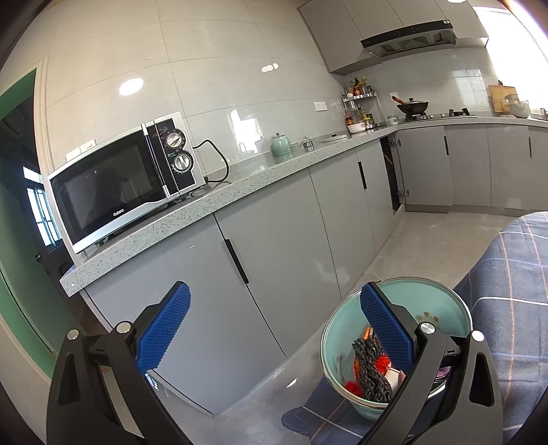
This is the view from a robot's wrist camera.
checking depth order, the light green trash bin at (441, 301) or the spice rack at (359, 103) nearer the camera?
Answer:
The light green trash bin, I think.
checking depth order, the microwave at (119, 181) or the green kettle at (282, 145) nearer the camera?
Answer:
The microwave, I think.
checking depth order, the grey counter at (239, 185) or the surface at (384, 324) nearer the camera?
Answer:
The surface at (384, 324), I think.
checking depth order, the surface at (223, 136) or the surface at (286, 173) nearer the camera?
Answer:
The surface at (286, 173), I think.
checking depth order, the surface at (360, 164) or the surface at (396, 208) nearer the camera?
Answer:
The surface at (360, 164), I think.
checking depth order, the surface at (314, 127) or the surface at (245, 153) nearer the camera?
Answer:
The surface at (245, 153), I think.
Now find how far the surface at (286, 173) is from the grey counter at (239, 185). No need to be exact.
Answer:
~18 centimetres
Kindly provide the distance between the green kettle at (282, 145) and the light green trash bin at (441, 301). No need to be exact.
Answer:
approx 124 centimetres
